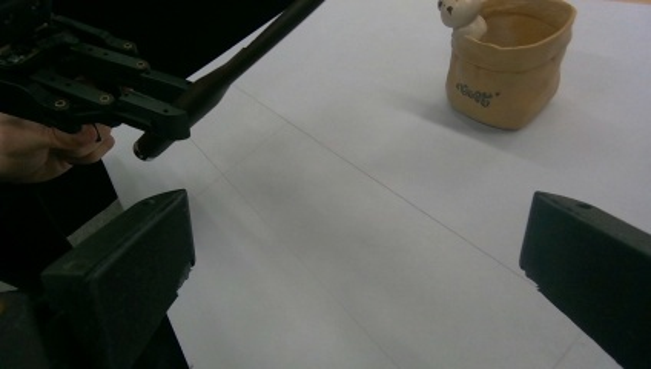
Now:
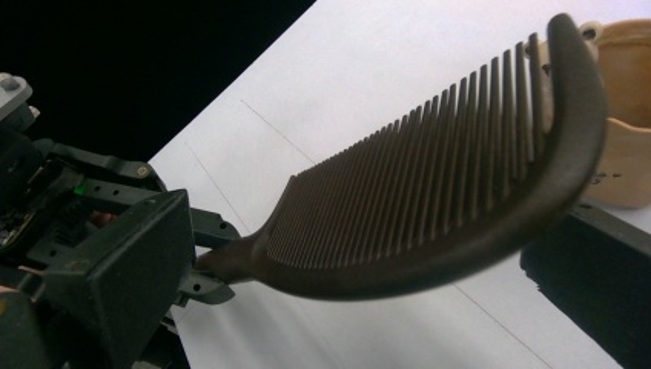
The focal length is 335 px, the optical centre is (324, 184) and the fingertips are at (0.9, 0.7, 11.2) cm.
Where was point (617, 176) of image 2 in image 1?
[498, 94]
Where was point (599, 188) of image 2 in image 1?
[488, 110]
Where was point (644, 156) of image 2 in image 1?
[509, 71]
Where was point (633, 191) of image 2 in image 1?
[509, 109]
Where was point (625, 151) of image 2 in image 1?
[499, 68]
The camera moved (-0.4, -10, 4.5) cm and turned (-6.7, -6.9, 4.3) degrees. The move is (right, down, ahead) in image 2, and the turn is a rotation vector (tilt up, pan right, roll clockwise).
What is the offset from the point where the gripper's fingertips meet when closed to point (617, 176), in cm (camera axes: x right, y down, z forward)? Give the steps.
Same point in image 1: (498, 94)
Lens distortion: small
Corrected for the turn = (498, 94) rotated by (6.7, 6.9, -4.3) degrees = (552, 25)
Shift in y = 25 - 176 = -151 px
Pixels from centre = 25 - 184 = -159 px
Depth = (focal length · move down - pixels from centre · move ahead) / shift = (335 · (-10) - (-159) · 4.5) / (-151) = (-3350 - (-715.5)) / (-151) = -2634.5 / (-151) = 17.4 cm
Right of the camera ≈ 15.4 cm
Down from the camera ≈ -0.4 cm
From the fingertips = (right, down, depth) - fingertips = (15.4, -0.4, 17.4) - (0.9, 0.7, 11.2) = (14.5, -1.1, 6.2) cm
Between the fingers? no
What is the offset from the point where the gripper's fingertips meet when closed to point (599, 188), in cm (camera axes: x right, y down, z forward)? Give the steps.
Same point in image 1: (488, 110)
Lens distortion: small
Corrected for the turn = (488, 110) rotated by (6.7, 6.9, -4.3) degrees = (541, 45)
Shift in y = 45 - 188 = -143 px
Pixels from centre = 45 - 184 = -139 px
Depth = (focal length · move down - pixels from centre · move ahead) / shift = (335 · (-10) - (-139) · 4.5) / (-143) = (-3350 - (-625.5)) / (-143) = -2724.5 / (-143) = 19.1 cm
Right of the camera ≈ 15.9 cm
Down from the camera ≈ 0.2 cm
From the fingertips = (right, down, depth) - fingertips = (15.9, 0.2, 19.1) - (0.9, 0.7, 11.2) = (15.0, -0.5, 7.9) cm
Between the fingers? no
